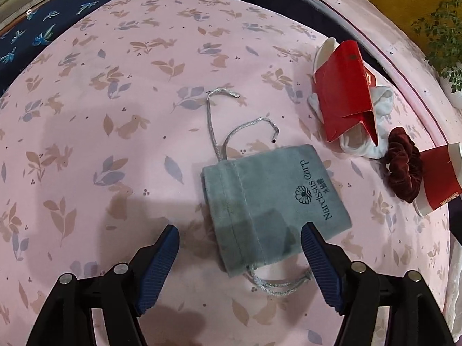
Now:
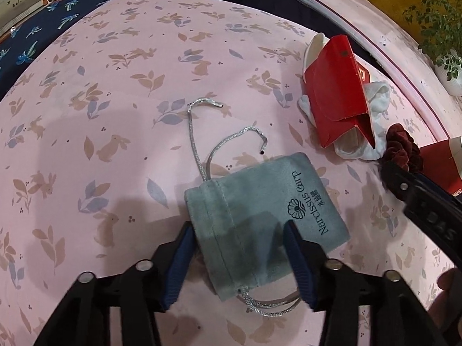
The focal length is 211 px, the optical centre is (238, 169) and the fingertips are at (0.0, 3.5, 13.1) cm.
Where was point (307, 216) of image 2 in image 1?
[313, 202]
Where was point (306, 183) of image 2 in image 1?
[313, 172]
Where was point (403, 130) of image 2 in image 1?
[404, 133]
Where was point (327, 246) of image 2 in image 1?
[331, 232]
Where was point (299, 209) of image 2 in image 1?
[305, 195]
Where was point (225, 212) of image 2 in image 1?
[239, 191]
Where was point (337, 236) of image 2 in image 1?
[339, 223]
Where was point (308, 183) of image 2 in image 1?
[315, 172]
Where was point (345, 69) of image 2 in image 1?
[353, 72]
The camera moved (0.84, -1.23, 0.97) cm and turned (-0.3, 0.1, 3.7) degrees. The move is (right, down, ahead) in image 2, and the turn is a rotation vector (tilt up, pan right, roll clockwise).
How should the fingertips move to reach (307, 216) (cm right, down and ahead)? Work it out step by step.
In image 1: (313, 202)
Lens distortion: too large to triangulate
Depth ≈ 13.2 cm
Right of the camera ≈ 4.5 cm
Down from the camera ≈ 3.1 cm
Offset = (right, down, depth) - fingertips = (4.5, 3.1, 13.2) - (0.0, 3.5, 13.1) = (4.5, -0.4, 0.1) cm
Would closing now pinch that exact spot? maybe
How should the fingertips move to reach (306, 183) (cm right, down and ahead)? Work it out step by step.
In image 1: (313, 172)
Lens distortion: small
Without the rotation = (313, 172) rotated by (0.3, -0.1, -3.7) degrees = (313, 166)
Disparity in y = 166 - 183 = -17 px
Pixels from centre = 166 - 169 = -3 px
Depth = (focal length * move down - pixels from centre * move ahead) / disparity = (211 * (-1.23) - (-3) * 0.97) / (-17) = (-259.53 - (-2.91)) / (-17) = -256.62 / (-17) = 15.1 cm
Right of the camera ≈ 5.0 cm
Down from the camera ≈ 1.1 cm
Offset = (right, down, depth) - fingertips = (5.0, 1.1, 15.1) - (0.0, 3.5, 13.1) = (5.0, -2.4, 2.0) cm
Would closing now pinch that exact spot? no
